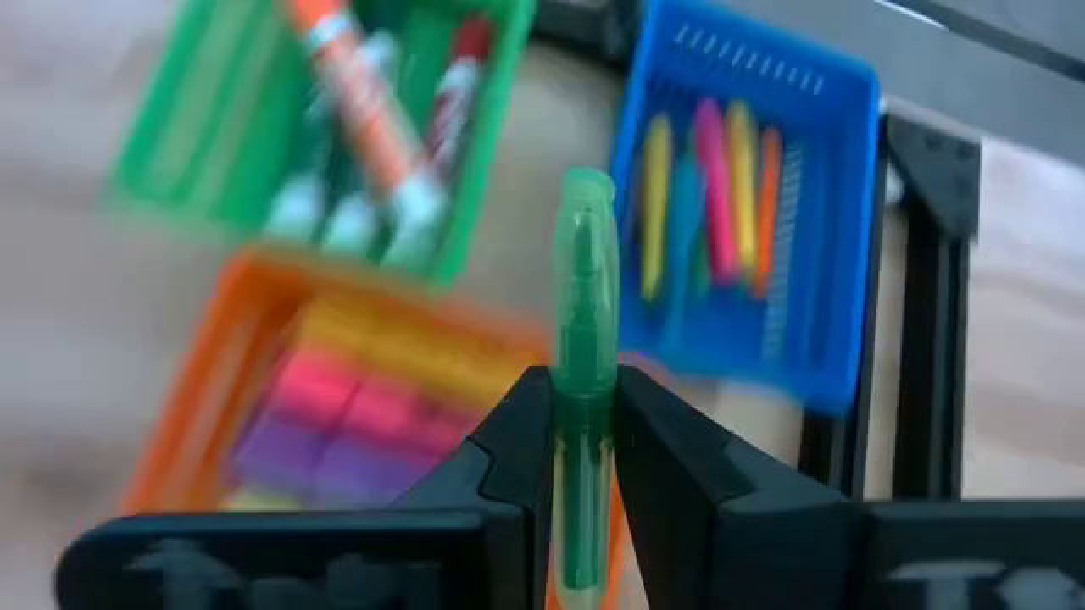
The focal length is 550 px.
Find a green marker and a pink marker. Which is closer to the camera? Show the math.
Green marker: at (585, 239), depth ≈ 9.2 cm
Pink marker: at (709, 136), depth ≈ 26.4 cm
Compare the depths: 9.2 < 26.4
Closer to the camera: green marker
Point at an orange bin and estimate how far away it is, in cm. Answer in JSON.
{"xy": [273, 280], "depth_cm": 18.2}
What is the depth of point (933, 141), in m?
0.294
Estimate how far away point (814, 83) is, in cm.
25.2
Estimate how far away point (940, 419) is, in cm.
26.7
